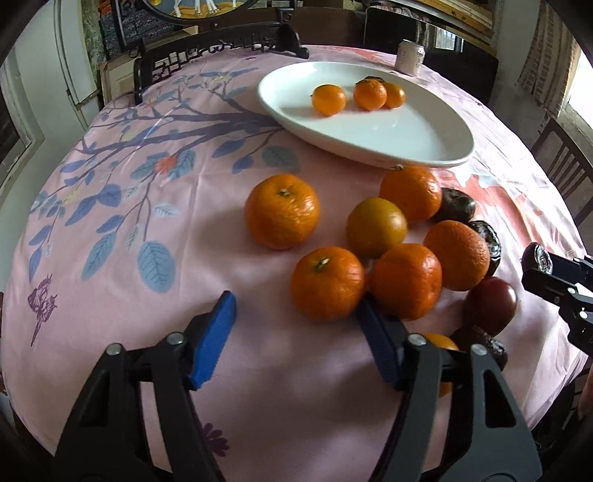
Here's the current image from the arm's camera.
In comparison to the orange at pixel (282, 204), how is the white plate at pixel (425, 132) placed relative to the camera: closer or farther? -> farther
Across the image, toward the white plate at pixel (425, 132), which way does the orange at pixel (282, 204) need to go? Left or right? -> right
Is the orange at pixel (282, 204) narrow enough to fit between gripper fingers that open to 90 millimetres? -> Yes.
